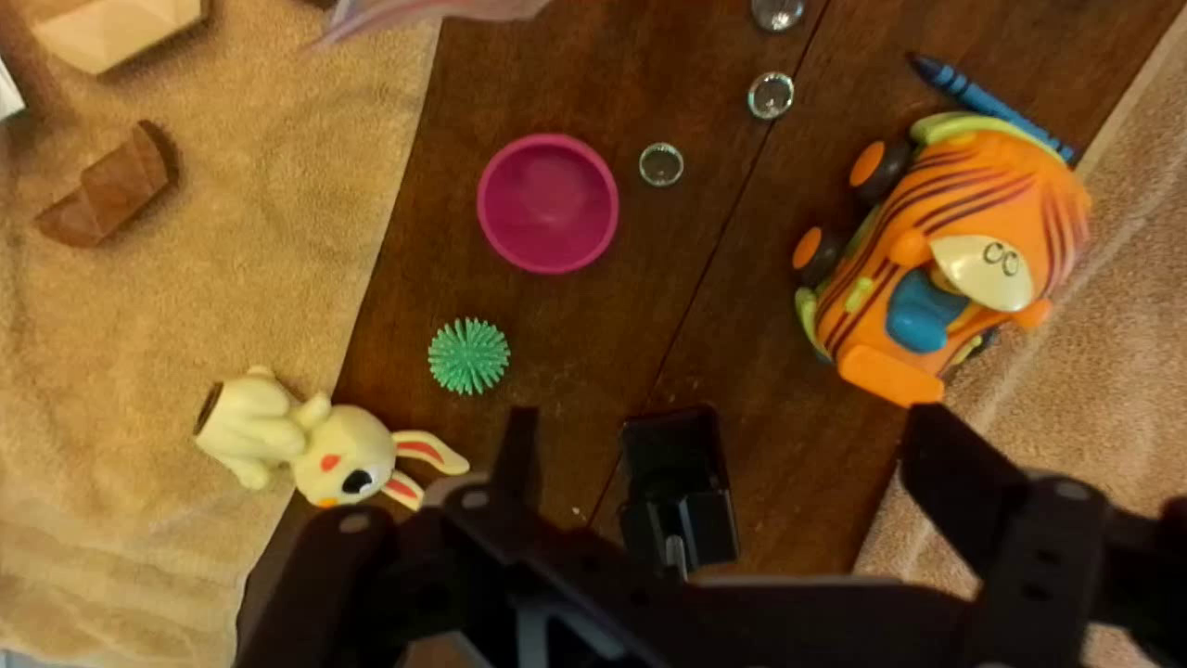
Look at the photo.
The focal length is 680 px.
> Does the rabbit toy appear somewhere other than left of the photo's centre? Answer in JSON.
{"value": "no"}
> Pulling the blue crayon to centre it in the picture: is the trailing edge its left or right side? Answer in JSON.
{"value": "right"}
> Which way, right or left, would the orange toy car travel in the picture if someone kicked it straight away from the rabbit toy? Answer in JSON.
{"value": "right"}
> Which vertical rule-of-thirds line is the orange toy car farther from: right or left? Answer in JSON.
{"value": "left"}
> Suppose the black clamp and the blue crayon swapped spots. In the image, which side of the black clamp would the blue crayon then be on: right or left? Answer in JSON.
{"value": "left"}
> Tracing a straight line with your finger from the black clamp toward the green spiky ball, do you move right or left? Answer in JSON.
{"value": "left"}
